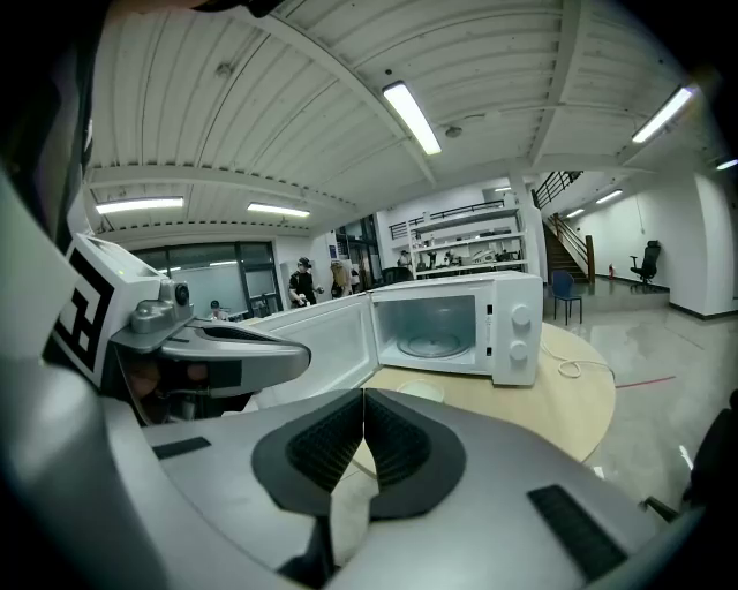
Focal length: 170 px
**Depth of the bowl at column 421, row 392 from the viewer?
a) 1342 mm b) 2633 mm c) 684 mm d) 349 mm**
d)

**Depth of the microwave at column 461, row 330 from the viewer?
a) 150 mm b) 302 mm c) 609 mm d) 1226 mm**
c)

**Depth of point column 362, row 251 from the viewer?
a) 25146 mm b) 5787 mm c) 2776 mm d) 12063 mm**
b)

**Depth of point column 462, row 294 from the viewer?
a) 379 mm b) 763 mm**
a)

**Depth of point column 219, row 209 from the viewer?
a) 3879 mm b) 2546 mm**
b)

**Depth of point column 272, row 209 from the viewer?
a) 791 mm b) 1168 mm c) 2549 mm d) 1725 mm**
c)

